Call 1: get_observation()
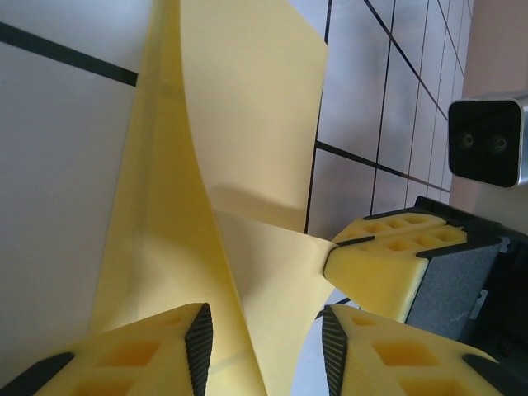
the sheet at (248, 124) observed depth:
0.131 m
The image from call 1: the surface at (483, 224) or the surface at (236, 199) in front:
The surface at (236, 199)
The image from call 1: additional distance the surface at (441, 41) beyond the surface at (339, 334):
0.314 m
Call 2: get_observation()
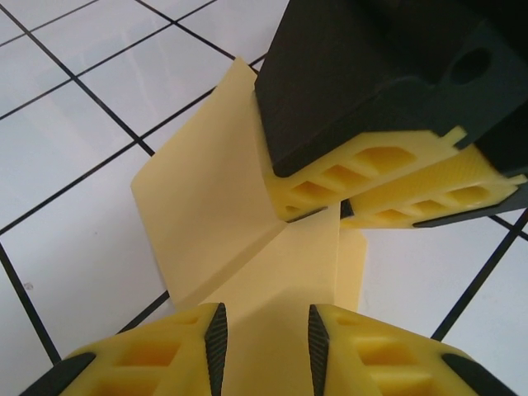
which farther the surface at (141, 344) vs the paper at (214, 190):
The paper at (214, 190)
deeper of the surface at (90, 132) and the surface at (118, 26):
The surface at (118, 26)
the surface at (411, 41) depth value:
0.055 m
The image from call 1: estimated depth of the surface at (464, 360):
0.062 m
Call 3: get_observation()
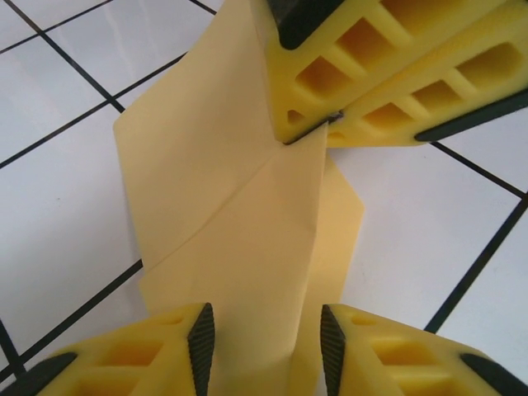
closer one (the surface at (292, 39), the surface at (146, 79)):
The surface at (292, 39)
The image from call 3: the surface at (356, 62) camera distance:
0.066 m
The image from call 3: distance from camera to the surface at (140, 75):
0.204 m
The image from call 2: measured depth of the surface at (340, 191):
0.087 m
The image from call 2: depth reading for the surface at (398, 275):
0.155 m
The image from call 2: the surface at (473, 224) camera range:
0.165 m
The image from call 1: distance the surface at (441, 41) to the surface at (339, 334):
0.434 m
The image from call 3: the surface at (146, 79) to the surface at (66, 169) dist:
0.074 m
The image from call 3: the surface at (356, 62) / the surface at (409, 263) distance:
0.097 m
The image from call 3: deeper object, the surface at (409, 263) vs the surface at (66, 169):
The surface at (66, 169)
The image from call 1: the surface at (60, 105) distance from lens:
0.077 m
